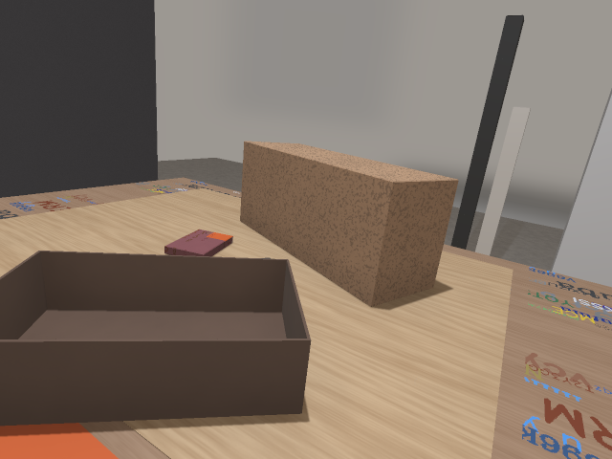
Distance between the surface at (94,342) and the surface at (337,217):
22.2 cm
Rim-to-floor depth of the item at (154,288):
4.4 cm
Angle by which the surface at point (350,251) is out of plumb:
0 deg
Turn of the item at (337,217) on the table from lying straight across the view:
55 deg
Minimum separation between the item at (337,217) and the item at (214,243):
4.5 cm
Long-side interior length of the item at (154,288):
16.7 cm
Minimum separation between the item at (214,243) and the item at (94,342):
9.2 cm
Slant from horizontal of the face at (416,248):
90 deg
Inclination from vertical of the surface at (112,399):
0 deg
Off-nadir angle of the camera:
72 deg
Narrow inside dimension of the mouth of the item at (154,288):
9.9 cm
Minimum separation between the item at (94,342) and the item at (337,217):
7.2 cm
